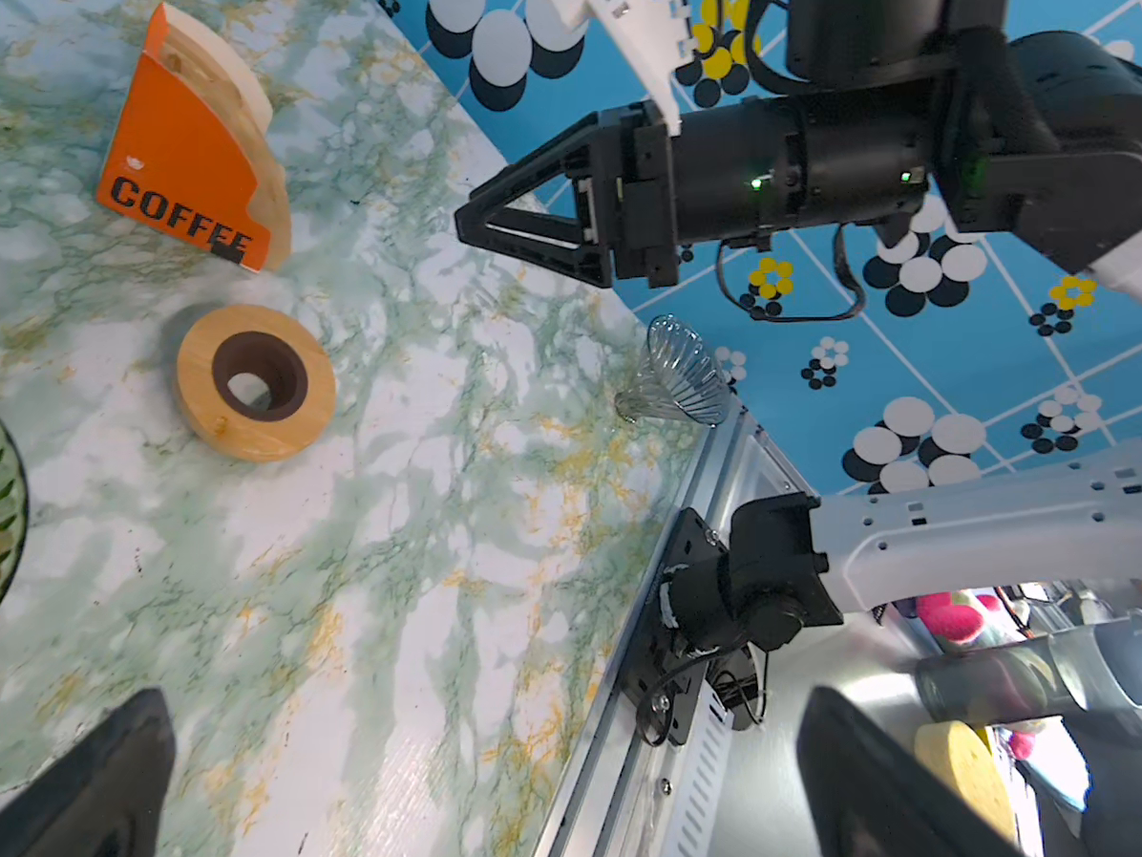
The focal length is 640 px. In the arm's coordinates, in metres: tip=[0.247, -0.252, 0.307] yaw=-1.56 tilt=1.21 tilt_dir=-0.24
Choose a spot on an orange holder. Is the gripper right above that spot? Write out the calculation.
Orange holder: at (190, 158)
Spot straight below the gripper: (106, 841)
Error right in the image ≈ -0.070 m (measured in the arm's xy plane; from this camera angle, the point appears right of the landing spot)
Error up in the image ≈ 0.318 m
Image right, in the arm's axes = (cos(yaw), sin(yaw)) = (cos(-1.56), sin(-1.56)) = (0.011, -1.000)
Image up, in the arm's axes = (-sin(yaw), cos(yaw)) = (1.000, 0.011)
Move = error right × image right + error up × image up = -0.070 × (0.011, -1.000) + 0.318 × (1.000, 0.011) = (0.317, 0.073) m
Goal = tip + move = (0.247, -0.252) + (0.317, 0.073) = (0.564, -0.179) m
Length of the move = √(0.317² + 0.073²) = 0.325 m
Lined up (within 0.02 m)? 0.325 ≥ 0.02, so no
